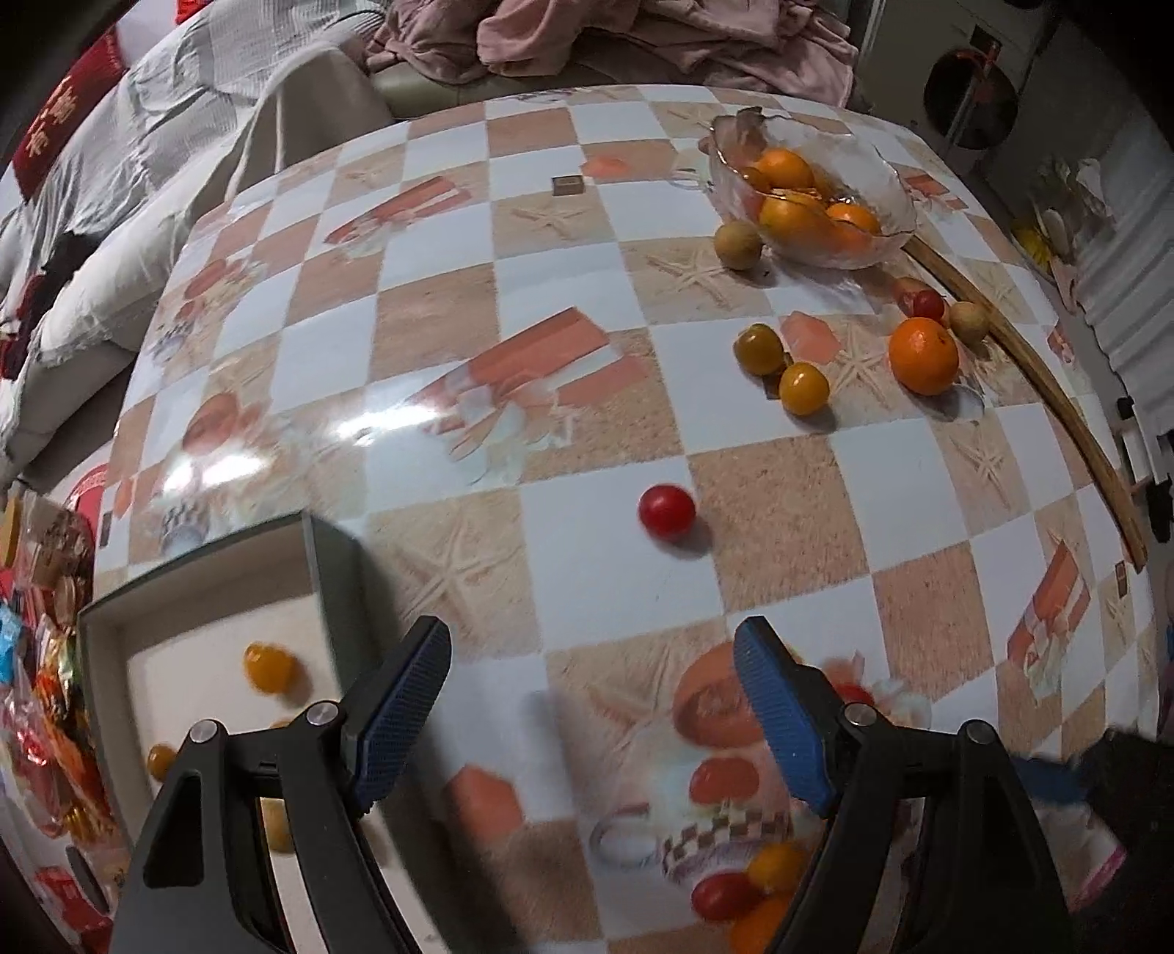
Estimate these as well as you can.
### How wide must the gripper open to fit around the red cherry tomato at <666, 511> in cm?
1.9

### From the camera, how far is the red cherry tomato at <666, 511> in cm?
15.0

